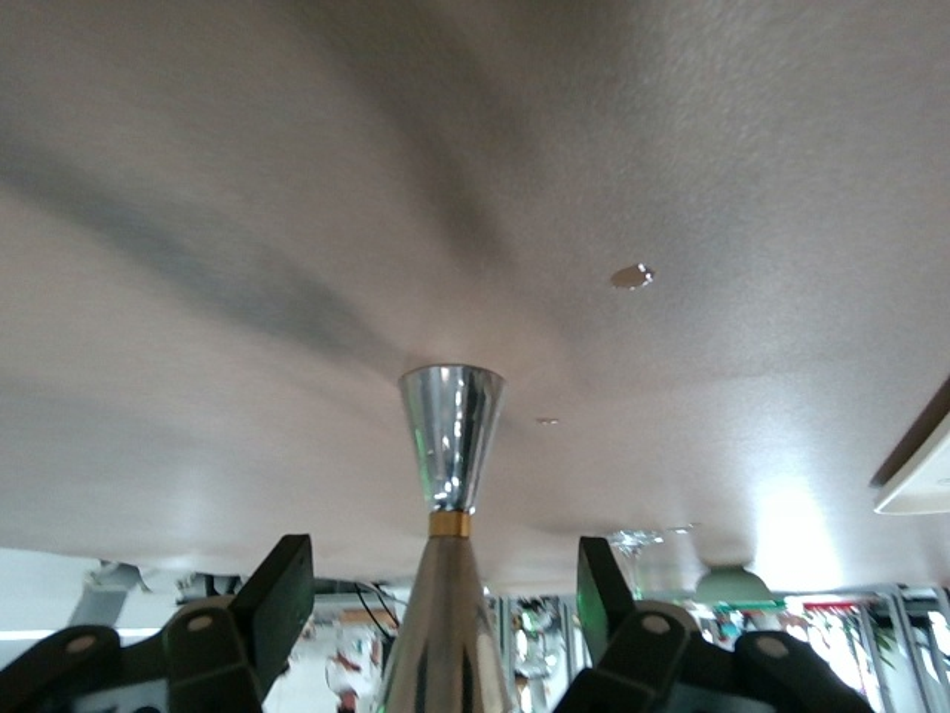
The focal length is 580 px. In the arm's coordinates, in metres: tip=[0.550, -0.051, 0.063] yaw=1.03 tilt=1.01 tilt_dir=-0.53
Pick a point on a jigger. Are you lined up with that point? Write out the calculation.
Jigger: pixel (451, 446)
Spot straight below the gripper: (443, 357)
Offset right in the picture ≈ 0.002 m
Offset up in the picture ≈ -0.022 m
Picture right, in the arm's axes = (cos(yaw), sin(yaw)) = (cos(1.03), sin(1.03)) = (0.515, 0.857)
Picture up, in the arm's axes = (-sin(yaw), cos(yaw)) = (-0.857, 0.515)
Move = offset right × picture right + offset up × picture up = 0.002 × (0.515, 0.857) + (-0.022) × (-0.857, 0.515) = (0.020, -0.010) m
Target = tip + move = (0.550, -0.051) + (0.020, -0.010) = (0.570, -0.061) m
Distance to move = √(0.020² + (-0.010)²) = 0.022 m
Lined up (within 0.02 m)? 0.022 ≥ 0.02, so no
